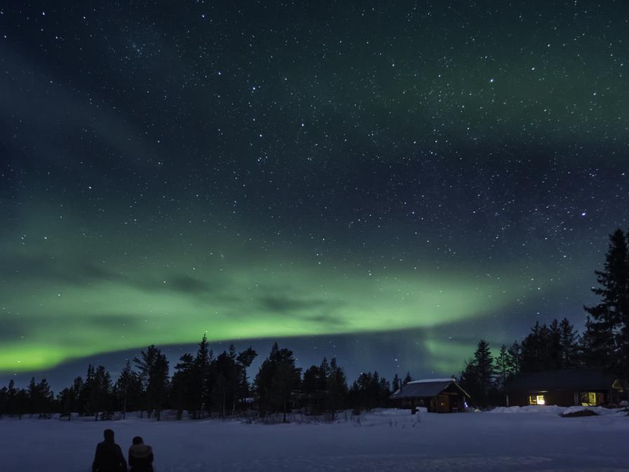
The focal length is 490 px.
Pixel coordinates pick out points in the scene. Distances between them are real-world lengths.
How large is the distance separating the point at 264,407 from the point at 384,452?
197ft

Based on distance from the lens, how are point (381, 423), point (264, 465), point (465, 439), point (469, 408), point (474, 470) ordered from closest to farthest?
1. point (474, 470)
2. point (264, 465)
3. point (465, 439)
4. point (381, 423)
5. point (469, 408)

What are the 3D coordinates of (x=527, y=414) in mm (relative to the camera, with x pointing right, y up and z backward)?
(20521, -17166, -45477)

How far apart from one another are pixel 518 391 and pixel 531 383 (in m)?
2.15

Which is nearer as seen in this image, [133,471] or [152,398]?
[133,471]

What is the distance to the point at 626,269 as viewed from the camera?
131ft

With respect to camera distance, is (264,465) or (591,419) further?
(591,419)

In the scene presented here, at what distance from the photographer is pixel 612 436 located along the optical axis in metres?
23.0

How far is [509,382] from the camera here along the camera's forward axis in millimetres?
71212

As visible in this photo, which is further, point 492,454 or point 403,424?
point 403,424

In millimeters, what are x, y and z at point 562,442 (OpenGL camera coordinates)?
(10787, -9003, -20422)

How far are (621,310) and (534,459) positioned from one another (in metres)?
30.4

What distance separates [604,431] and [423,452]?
14338 millimetres

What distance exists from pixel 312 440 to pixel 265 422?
30.2 metres

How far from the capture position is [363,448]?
21.1 meters

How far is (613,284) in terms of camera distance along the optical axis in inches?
1583

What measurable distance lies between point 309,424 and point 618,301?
30.3 metres

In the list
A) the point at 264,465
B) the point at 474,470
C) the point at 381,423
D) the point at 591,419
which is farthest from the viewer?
the point at 381,423

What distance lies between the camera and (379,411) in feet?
243

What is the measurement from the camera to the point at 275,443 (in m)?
25.1

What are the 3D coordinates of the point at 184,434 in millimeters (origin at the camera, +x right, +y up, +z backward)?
(-9316, -14402, -36291)

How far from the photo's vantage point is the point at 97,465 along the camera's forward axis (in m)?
9.64

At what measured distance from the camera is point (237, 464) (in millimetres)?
16990
